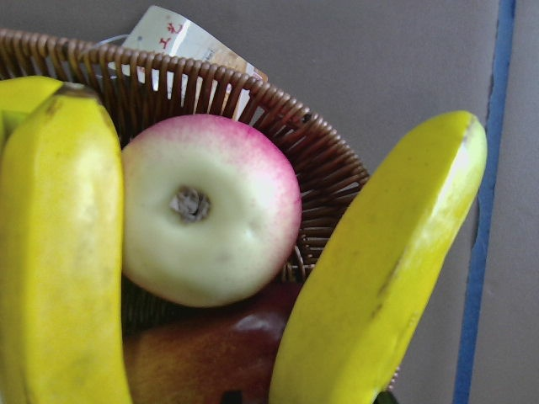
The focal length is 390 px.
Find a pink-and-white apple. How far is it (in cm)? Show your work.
Position in the image: (214, 197)
Edges: (210, 115), (213, 305)
Span in pixels = √((213 - 210)² + (305 - 115)²) = 190 px
Real span ≈ 7.1 cm
Depth = focal length · real span / span in pixels = 390 · 7.1 / 190 = 14.6 cm
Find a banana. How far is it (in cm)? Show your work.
Position in the image: (358, 309)
Edges: (329, 240), (433, 286)
Span in pixels = √((433 - 329)² + (286 - 240)²) = 114 px
Real span ≈ 3.2 cm
Depth = focal length · real span / span in pixels = 390 · 3.2 / 114 = 10.9 cm
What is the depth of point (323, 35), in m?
0.214
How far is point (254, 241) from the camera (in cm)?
13.8
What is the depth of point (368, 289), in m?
0.104
